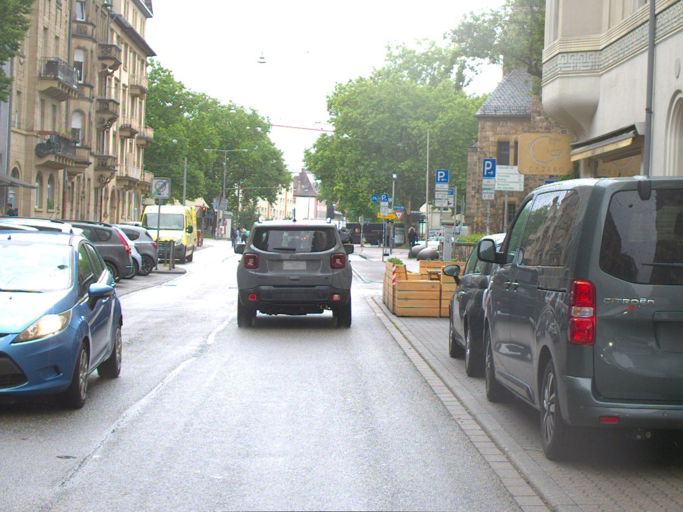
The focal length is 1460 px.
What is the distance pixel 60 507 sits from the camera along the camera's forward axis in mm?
7934

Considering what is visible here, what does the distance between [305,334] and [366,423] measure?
994 cm

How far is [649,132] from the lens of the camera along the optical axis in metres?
24.6

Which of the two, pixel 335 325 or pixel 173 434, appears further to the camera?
pixel 335 325

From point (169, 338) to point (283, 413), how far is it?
854 cm

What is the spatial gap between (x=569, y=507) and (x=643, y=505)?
1.58ft

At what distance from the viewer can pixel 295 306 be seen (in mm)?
21875

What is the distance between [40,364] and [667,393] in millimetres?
5039

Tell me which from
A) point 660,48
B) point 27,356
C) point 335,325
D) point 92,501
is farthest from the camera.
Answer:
point 660,48

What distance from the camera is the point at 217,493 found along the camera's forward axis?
8.42 meters

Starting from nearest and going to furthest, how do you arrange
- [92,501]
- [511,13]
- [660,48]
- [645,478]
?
[92,501] → [645,478] → [660,48] → [511,13]

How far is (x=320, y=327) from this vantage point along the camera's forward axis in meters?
22.4

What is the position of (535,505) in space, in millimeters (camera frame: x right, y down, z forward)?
(1113, 1423, 8404)

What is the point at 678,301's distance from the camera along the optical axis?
29.4ft

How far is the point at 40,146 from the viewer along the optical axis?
236 feet

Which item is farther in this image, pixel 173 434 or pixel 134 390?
pixel 134 390

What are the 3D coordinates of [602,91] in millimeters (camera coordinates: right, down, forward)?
(5178, -3257, 29111)

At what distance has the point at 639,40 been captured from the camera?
2654 cm

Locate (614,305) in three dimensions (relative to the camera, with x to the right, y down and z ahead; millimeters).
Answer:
(1668, 303, 8982)

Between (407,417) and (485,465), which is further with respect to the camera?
(407,417)

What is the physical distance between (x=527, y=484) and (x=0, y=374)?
15.0 ft

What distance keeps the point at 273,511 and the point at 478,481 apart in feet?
5.53

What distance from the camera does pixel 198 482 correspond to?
883 centimetres
